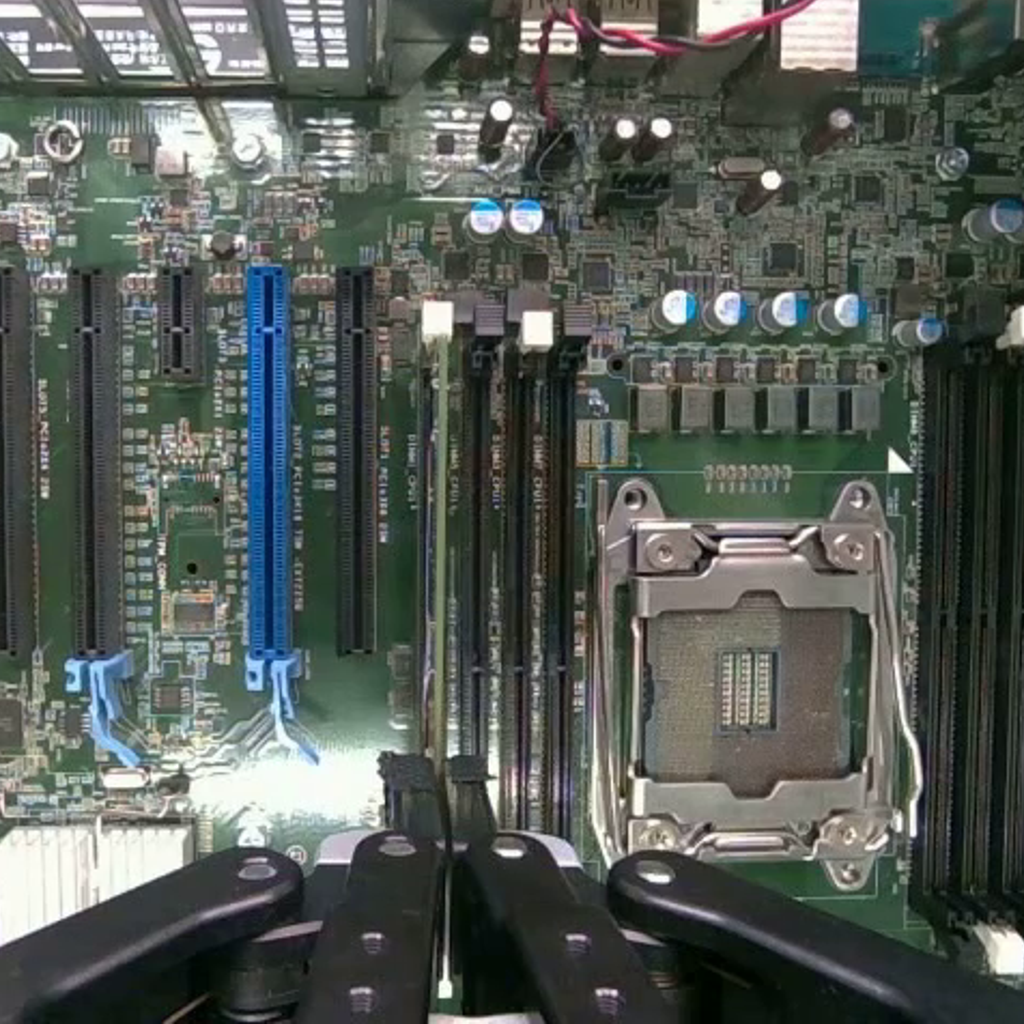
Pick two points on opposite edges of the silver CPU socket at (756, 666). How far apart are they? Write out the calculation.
Real size: about 8.2 cm
Edge pixels: (753, 857), (760, 522)
Apparent size = sqrt((760 - 753)^2 + (857 - 522)^2) = 335 px
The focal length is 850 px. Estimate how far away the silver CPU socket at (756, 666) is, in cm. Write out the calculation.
Distance = focal length * real size / apparent size = 850 * 8.2 / 335 = 20.8 cm
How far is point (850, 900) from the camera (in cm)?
21.2
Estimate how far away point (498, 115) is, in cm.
19.0
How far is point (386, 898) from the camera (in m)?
0.10
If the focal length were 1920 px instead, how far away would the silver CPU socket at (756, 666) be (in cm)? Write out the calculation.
Distance = focal length * real size / apparent size = 1920 * 8.2 / 335 = 47.0 cm
